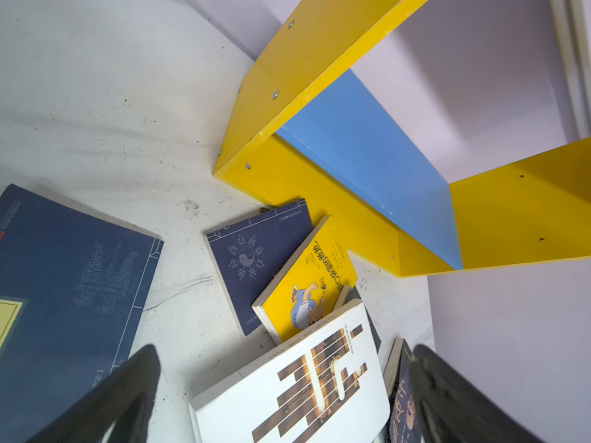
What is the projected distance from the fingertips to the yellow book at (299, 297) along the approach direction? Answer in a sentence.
The yellow book at (299, 297) lies ahead of the gripper tips, along the gripper axis, by 0.219 m.

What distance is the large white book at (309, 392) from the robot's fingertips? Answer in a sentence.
The large white book at (309, 392) is located 0.269 m from the end effector's fingertips.

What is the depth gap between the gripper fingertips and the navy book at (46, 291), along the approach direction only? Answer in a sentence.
For the fingertips to be even with the navy book at (46, 291), the arm must advance 0.099 m.

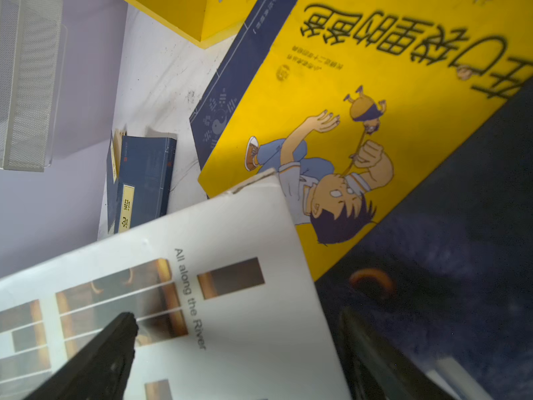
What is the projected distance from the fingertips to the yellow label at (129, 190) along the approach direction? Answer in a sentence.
The yellow label at (129, 190) lies ahead of the gripper tips, along the gripper axis, by 0.284 m.

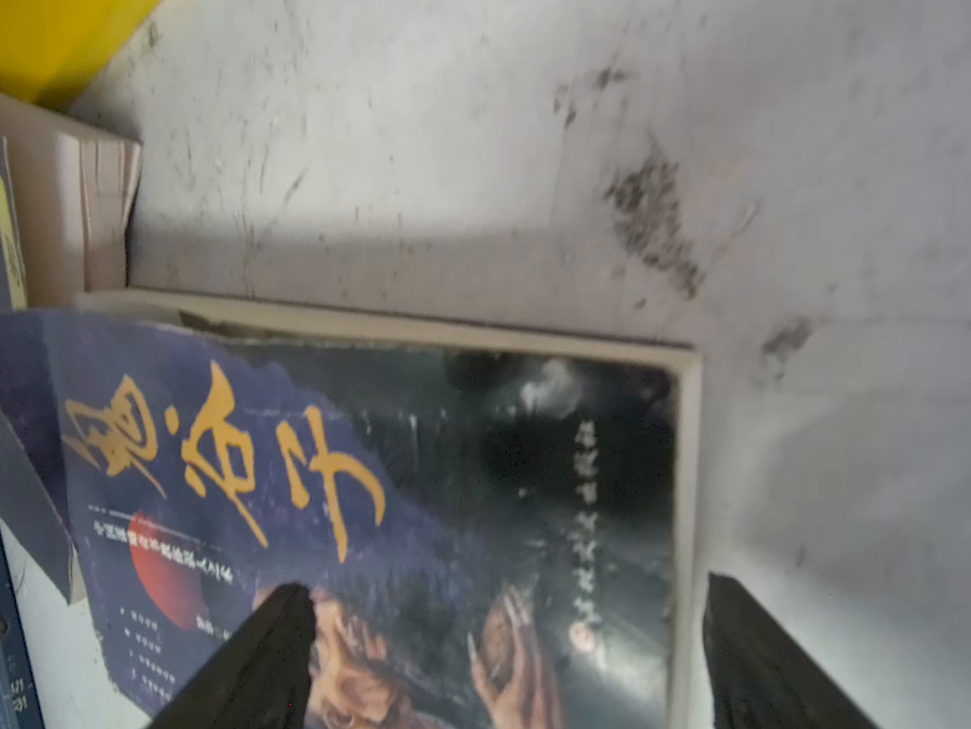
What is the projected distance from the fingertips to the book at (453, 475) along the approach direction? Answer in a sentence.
The book at (453, 475) lies ahead of the gripper tips, along the gripper axis, by 0.022 m.

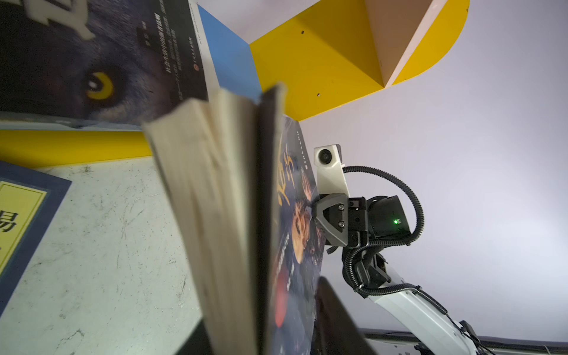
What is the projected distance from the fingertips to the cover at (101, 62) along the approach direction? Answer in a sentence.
The cover at (101, 62) lies ahead of the gripper tips, along the gripper axis, by 0.085 m.

